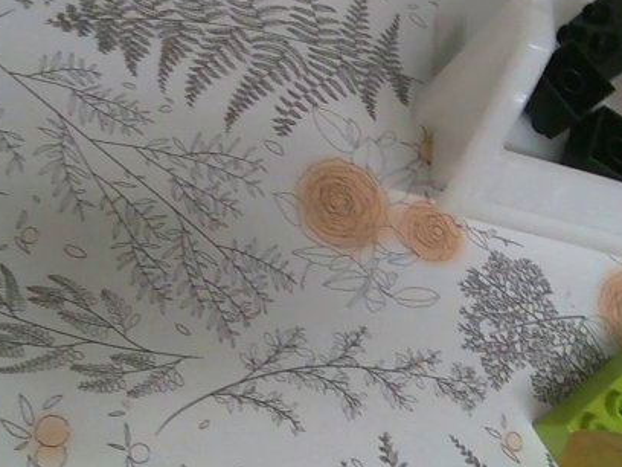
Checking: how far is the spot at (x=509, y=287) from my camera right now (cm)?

26 cm.

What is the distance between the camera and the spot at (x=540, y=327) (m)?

0.26 m.

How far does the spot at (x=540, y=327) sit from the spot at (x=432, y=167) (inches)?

3 in.

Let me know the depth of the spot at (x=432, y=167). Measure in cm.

27 cm.

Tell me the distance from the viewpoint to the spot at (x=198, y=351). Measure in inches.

8 in.

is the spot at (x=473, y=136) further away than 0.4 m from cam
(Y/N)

N.

